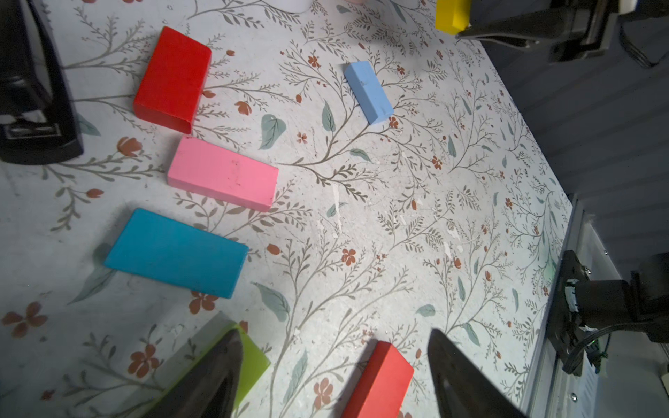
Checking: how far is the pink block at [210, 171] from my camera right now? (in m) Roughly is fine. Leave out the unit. 0.14
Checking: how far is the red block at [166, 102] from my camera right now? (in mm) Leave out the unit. 140
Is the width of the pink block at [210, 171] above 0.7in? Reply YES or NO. YES
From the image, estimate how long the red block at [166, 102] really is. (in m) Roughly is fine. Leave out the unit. 0.06
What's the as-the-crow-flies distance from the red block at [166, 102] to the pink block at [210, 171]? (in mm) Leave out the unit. 47
